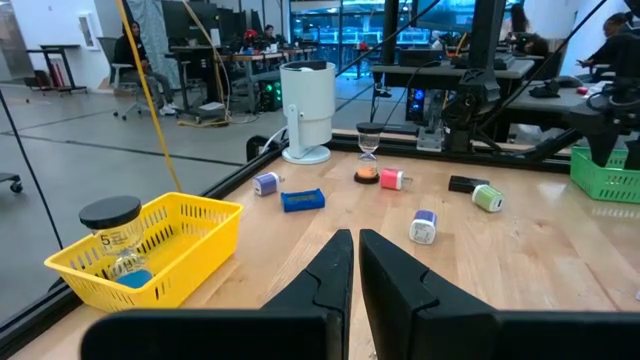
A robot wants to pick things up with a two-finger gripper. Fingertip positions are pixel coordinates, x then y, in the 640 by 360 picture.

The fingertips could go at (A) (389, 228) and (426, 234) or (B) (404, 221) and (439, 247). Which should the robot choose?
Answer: B

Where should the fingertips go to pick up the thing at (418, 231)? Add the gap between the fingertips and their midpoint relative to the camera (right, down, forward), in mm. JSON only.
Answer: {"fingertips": [[404, 227], [443, 236]], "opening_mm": 49, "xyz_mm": [129, 62, 412]}

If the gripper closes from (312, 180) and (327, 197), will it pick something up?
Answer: No

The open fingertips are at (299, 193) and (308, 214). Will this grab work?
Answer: Yes

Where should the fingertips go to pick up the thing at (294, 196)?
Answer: [[277, 202], [328, 203]]

